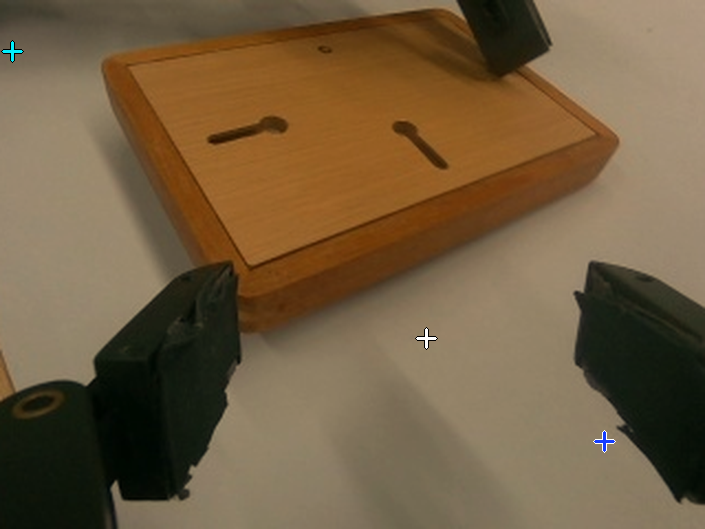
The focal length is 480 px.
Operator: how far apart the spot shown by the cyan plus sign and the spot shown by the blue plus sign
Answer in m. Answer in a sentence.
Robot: From the spot shown by the cyan plus sign to the spot shown by the blue plus sign it is 0.285 m.
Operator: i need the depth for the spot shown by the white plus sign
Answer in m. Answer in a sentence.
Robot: Seen from the camera, the spot shown by the white plus sign lies at a depth of 0.156 m.
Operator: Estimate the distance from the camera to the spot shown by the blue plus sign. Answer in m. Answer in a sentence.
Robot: Measured from the camera, the spot shown by the blue plus sign is 0.140 m away.
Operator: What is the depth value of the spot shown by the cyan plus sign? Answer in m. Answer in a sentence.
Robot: Along the camera's viewing axis, the spot shown by the cyan plus sign is 0.220 m out.
